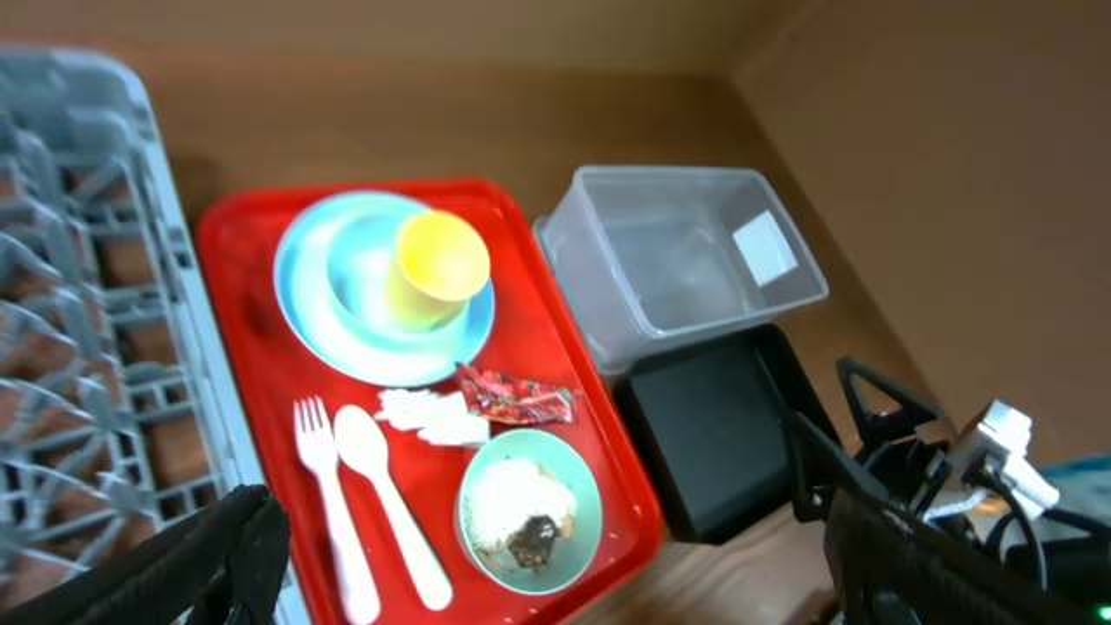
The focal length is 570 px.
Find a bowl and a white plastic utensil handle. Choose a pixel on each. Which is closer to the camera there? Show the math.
Bowl: pixel (533, 445), depth ≈ 46.9 cm
White plastic utensil handle: pixel (349, 552), depth ≈ 38.4 cm
Compare the depths: 38.4 < 46.9
Answer: white plastic utensil handle
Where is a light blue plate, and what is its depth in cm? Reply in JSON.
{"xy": [337, 240], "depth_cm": 44.4}
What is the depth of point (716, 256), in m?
0.738
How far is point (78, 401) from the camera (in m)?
0.347
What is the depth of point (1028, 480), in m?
0.334
